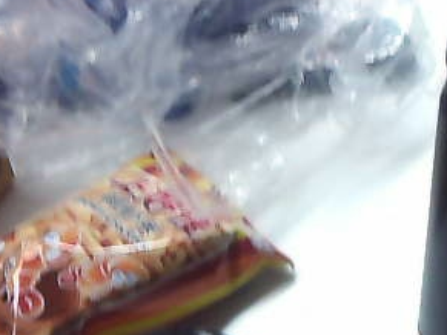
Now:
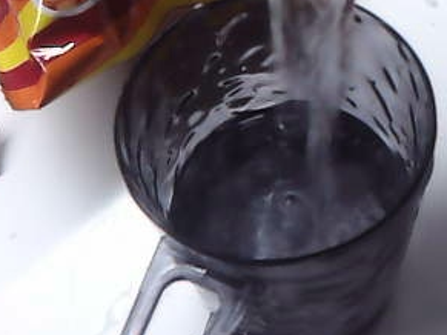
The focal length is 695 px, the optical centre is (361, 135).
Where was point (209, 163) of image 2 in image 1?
out of view
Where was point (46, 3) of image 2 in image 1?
out of view
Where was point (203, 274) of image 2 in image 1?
out of view
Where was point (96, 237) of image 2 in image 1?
out of view
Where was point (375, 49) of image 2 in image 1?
out of view
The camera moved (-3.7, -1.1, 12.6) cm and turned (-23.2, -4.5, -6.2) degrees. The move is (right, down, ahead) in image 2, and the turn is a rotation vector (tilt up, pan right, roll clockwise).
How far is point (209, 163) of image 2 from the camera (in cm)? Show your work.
In image 1: out of view, so can't triangulate
Estimated depth ~ 22.3 cm
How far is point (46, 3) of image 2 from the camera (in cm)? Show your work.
In image 1: out of view, so can't triangulate
Estimated depth ~ 23.0 cm
